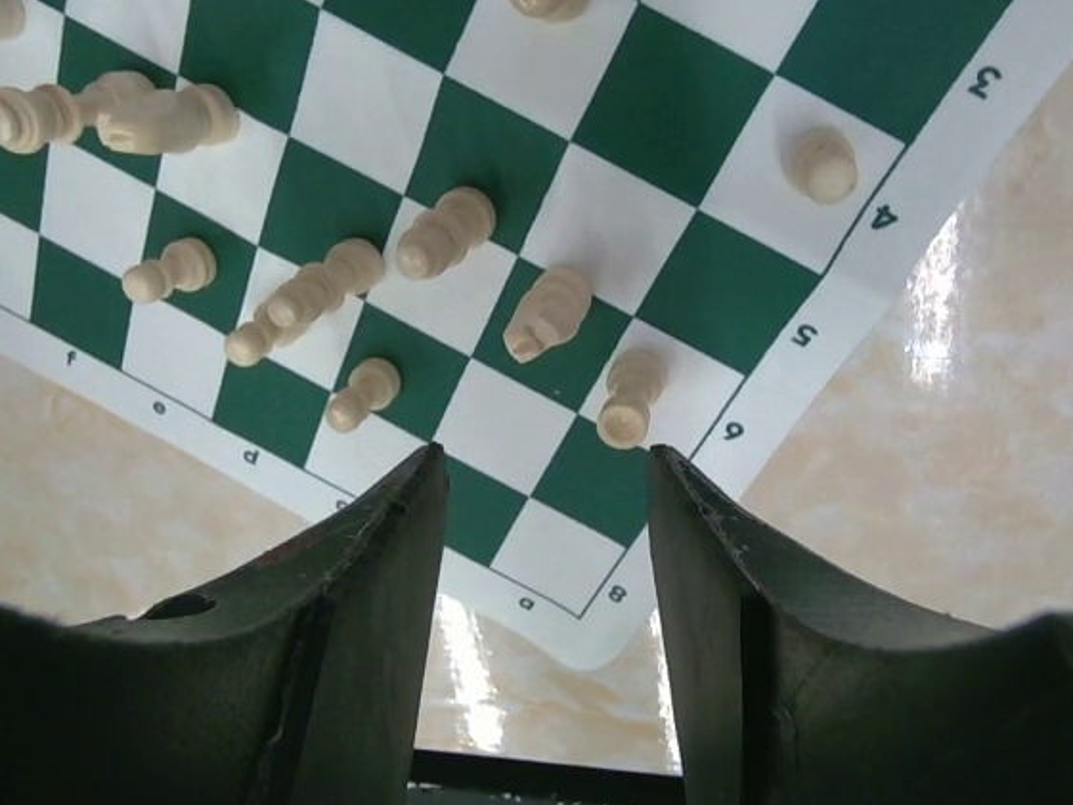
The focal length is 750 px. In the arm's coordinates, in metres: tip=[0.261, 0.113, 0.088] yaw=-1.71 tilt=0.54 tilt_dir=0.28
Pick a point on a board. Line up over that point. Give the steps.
Board: at (754, 18)
Where the gripper would land: (612, 332)
Offset right in the picture: about 0.033 m
Offset up in the picture: about 0.083 m
Picture right, in the arm's axes = (cos(yaw), sin(yaw)) = (cos(-1.71), sin(-1.71)) = (-0.139, -0.990)
Picture up, in the arm's axes = (-sin(yaw), cos(yaw)) = (0.990, -0.139)
Move = offset right * picture right + offset up * picture up = 0.033 * (-0.139, -0.990) + 0.083 * (0.990, -0.139) = (0.078, -0.044) m
Target = tip + move = (0.261, 0.113) + (0.078, -0.044) = (0.339, 0.069) m
Distance to move = sqrt(0.078^2 + (-0.044)^2) = 0.090 m
Lined up to begin with (within 0.02 m)? 0.090 >= 0.02, so no
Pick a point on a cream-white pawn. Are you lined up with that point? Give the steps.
Cream-white pawn: at (372, 389)
Where the gripper would land: (612, 332)
Offset right in the picture: about -0.072 m
Offset up in the picture: about -0.021 m
Picture right, in the arm's axes = (cos(yaw), sin(yaw)) = (cos(-1.71), sin(-1.71)) = (-0.139, -0.990)
Picture up, in the arm's axes = (-sin(yaw), cos(yaw)) = (0.990, -0.139)
Move = offset right * picture right + offset up * picture up = -0.072 * (-0.139, -0.990) + (-0.021) * (0.990, -0.139) = (-0.011, 0.074) m
Target = tip + move = (0.261, 0.113) + (-0.011, 0.074) = (0.250, 0.187) m
Distance to move = sqrt((-0.011)^2 + 0.074^2) = 0.075 m
Lined up (within 0.02 m)? 0.075 >= 0.02, so no
